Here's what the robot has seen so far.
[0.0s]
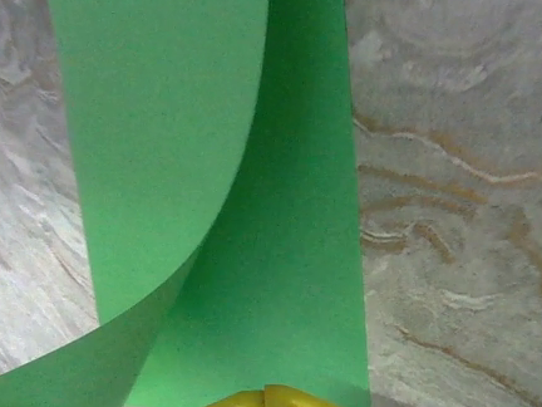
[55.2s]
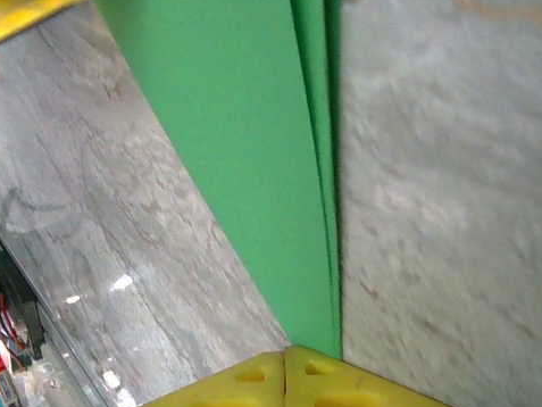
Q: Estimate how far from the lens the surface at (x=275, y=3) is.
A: The distance between the lens and the surface at (x=275, y=3) is 0.07m.
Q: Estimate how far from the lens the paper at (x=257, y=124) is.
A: The camera's distance to the paper at (x=257, y=124) comes out to 0.08m.
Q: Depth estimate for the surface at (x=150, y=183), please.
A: From the lens, the surface at (x=150, y=183) is about 0.13m away.
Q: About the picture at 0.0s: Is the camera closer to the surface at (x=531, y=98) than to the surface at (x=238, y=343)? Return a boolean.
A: True
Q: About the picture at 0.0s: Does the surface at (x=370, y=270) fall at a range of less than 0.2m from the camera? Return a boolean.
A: True
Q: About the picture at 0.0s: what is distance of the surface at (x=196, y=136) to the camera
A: The distance from the camera to the surface at (x=196, y=136) is 0.12m.
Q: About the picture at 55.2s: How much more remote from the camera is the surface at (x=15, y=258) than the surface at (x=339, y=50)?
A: From the camera, the surface at (x=15, y=258) is more distant than the surface at (x=339, y=50) by 0.30m.
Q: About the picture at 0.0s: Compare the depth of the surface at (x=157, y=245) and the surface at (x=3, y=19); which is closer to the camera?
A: Out of the surface at (x=157, y=245) and the surface at (x=3, y=19), closest to the camera is the surface at (x=157, y=245).
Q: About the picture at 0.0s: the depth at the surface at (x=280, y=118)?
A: The depth at the surface at (x=280, y=118) is 0.10m.
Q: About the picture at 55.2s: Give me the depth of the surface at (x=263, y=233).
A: Measured from the camera, the surface at (x=263, y=233) is 0.09m away.
